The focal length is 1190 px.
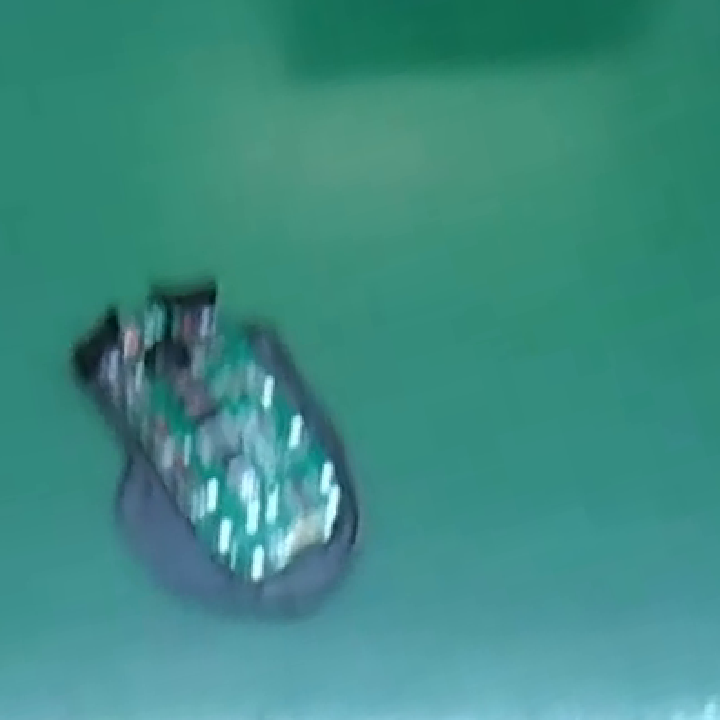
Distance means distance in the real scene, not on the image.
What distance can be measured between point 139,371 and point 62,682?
264 mm

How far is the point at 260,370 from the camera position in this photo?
1.350 feet

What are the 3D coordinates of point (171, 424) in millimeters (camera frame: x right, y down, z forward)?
(-61, 20, 392)

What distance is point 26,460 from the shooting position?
0.62 m

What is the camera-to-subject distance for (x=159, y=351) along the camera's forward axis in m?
0.41

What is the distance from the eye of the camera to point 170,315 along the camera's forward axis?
41.5cm

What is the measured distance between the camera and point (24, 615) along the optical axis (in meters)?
0.60

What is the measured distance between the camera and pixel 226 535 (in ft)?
1.25

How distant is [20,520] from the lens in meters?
0.61

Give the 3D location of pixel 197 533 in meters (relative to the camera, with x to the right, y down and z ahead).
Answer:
(-0.051, 0.053, 0.382)

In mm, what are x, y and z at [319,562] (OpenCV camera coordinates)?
(-13, 63, 386)

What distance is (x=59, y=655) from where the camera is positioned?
607mm

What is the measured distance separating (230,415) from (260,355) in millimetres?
26

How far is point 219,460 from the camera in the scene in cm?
39.5
